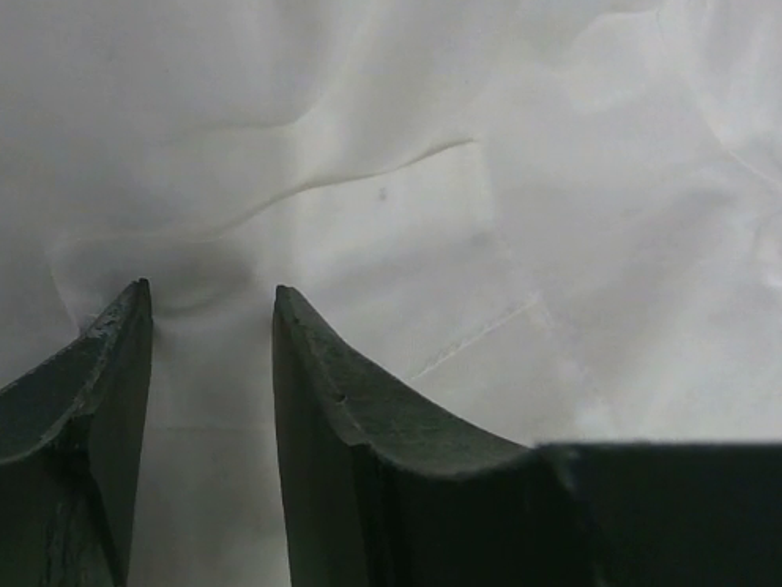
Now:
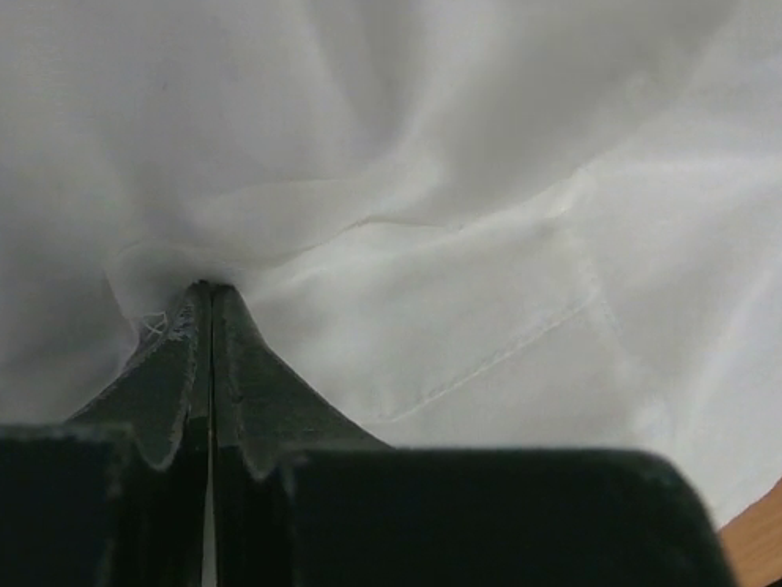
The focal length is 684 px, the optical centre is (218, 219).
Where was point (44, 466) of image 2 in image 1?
on the gripper
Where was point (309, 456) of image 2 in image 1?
on the gripper
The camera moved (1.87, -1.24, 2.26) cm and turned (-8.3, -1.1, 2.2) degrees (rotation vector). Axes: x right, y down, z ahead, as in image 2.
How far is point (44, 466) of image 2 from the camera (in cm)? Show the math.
In image 1: it moves with the camera, so can't triangulate
Estimated depth ≈ 3.2 cm
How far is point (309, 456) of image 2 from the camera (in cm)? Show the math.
In image 1: it moves with the camera, so can't triangulate
Estimated depth ≈ 3.3 cm
